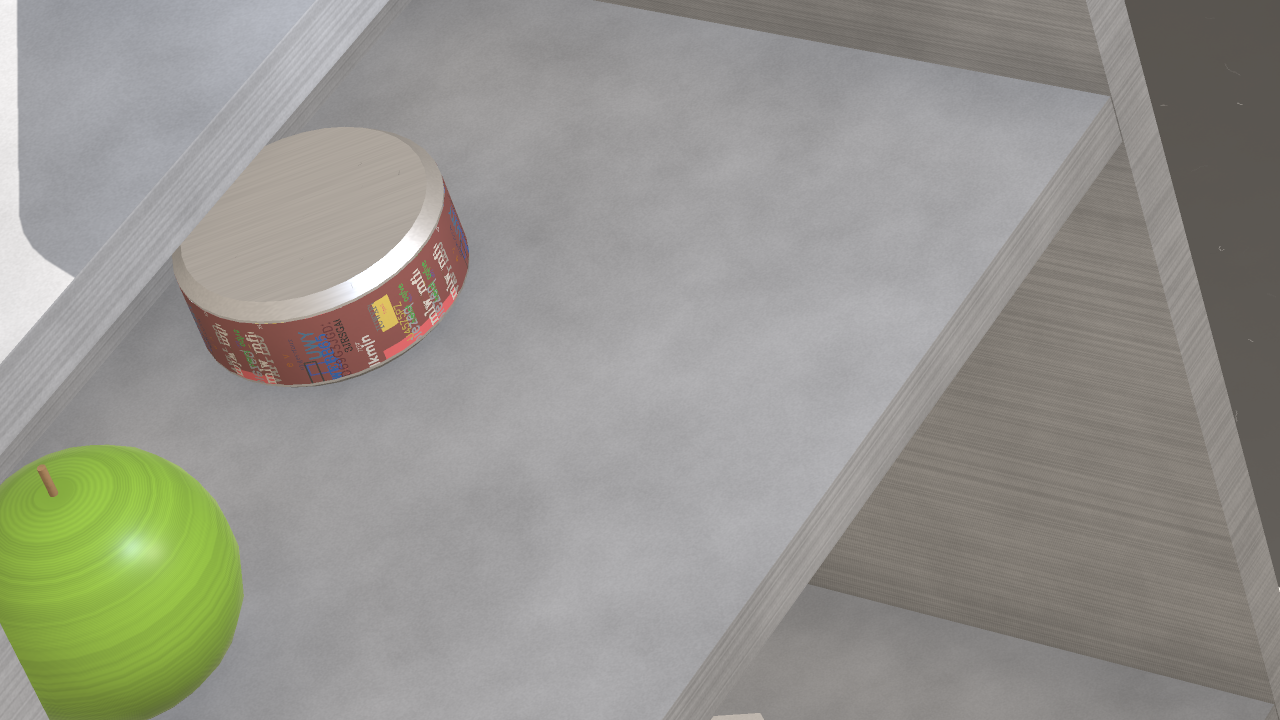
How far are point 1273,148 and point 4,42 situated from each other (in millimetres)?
807

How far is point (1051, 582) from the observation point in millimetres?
1653

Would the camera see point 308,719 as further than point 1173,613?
No

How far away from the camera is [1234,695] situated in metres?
1.641

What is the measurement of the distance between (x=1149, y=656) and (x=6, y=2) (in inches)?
23.98

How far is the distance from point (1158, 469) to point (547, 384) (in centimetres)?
24.2

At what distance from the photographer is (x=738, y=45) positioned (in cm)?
152.6

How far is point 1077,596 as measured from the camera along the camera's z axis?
1.651 metres

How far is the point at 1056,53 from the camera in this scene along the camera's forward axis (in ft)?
4.788

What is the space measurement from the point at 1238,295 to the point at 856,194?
1.266 feet

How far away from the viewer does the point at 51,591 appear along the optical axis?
52.24 inches

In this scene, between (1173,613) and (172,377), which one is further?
(1173,613)

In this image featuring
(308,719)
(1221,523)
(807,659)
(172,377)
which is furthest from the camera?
(807,659)

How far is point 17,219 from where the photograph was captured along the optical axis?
3.630 ft

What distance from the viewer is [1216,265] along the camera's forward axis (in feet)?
5.990

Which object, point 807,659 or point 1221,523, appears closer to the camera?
point 1221,523

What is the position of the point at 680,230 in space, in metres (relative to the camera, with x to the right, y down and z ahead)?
(0.012, -0.039, 1.468)

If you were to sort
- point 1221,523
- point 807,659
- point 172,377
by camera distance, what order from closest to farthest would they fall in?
point 172,377
point 1221,523
point 807,659

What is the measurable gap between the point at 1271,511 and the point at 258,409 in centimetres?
42.8

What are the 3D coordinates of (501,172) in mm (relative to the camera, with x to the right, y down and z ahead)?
(-43, -58, 1512)

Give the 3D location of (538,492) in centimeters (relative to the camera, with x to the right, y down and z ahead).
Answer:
(-2.9, 3.8, 140.0)

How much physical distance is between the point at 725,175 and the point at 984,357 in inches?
5.70

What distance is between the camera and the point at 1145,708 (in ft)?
5.407
